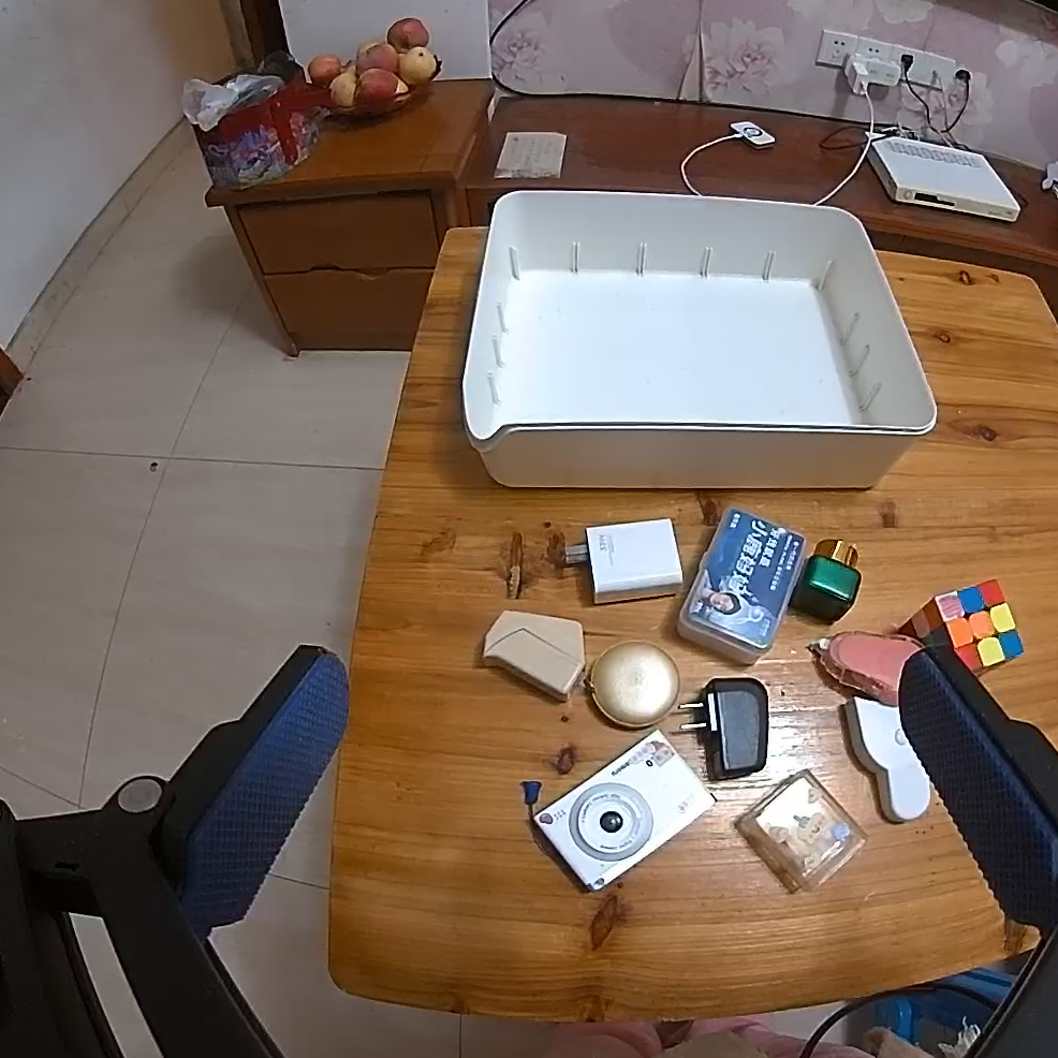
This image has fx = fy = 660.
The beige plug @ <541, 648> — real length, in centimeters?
Around 5.9 centimeters.
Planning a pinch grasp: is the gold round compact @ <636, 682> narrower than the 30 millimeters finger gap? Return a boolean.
False
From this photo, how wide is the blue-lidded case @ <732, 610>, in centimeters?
Around 5.7 centimeters.
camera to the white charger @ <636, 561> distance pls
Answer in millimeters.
Around 394 millimeters.
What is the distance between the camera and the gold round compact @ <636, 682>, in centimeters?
Around 36.2 centimeters.
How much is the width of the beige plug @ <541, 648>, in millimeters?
Around 40 millimeters.
